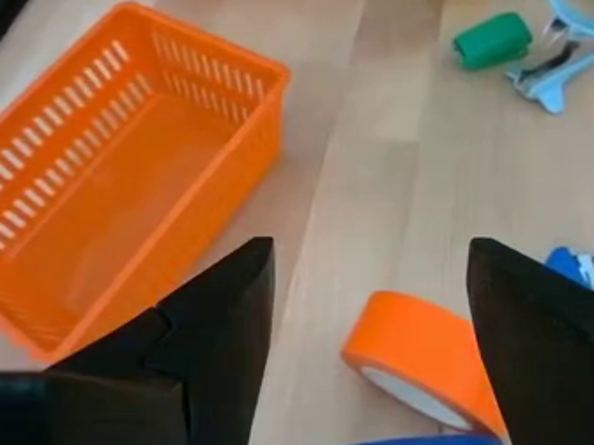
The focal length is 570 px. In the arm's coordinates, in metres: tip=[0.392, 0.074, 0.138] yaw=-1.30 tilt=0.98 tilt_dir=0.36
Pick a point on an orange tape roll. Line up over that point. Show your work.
Orange tape roll: at (418, 359)
Where the gripper would land: (391, 421)
Gap right in the picture ~ 0.011 m
Gap up in the picture ~ 0.005 m
Picture right, in the arm's axes = (cos(yaw), sin(yaw)) = (cos(-1.30), sin(-1.30)) = (0.267, -0.964)
Picture up, in the arm's axes = (-sin(yaw), cos(yaw)) = (0.964, 0.267)
Move = gap right * picture right + gap up * picture up = 0.011 * (0.267, -0.964) + 0.005 * (0.964, 0.267) = (0.008, -0.009) m
New position = tip + move = (0.392, 0.074) + (0.008, -0.009) = (0.400, 0.065) m
Distance to move = sqrt(0.008**2 + (-0.009)**2) = 0.012 m
Lined up before the move (within 0.02 m)? 0.012 < 0.02, so yes
